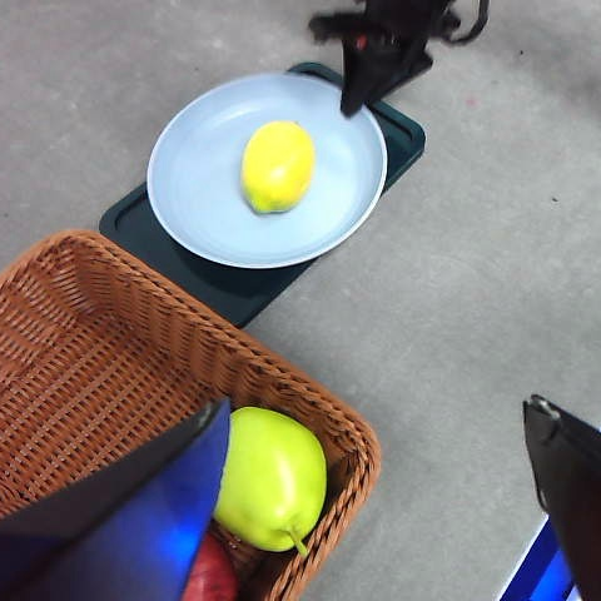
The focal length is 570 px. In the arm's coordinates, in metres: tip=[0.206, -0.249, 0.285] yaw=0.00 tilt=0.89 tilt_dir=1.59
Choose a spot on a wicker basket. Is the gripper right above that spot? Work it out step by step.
Wicker basket: pixel (84, 339)
Spot straight below the gripper: (391, 559)
Error right in the image ~ -0.228 m
Error up in the image ~ 0.150 m
Image right, in the arm's axes = (cos(yaw), sin(yaw)) = (cos(0.00), sin(0.00)) = (1.000, 0.000)
Image up, in the arm's axes = (-sin(yaw), cos(yaw)) = (0.000, 1.000)
Move = error right * image right + error up * image up = -0.228 * (1.000, 0.000) + 0.150 * (0.000, 1.000) = (-0.228, 0.150) m
Target = tip + move = (0.206, -0.249) + (-0.228, 0.150) = (-0.022, -0.099) m
Length of the move = sqrt((-0.228)**2 + 0.150**2) = 0.273 m
Lined up (within 0.02 m)? 0.273 >= 0.02, so no
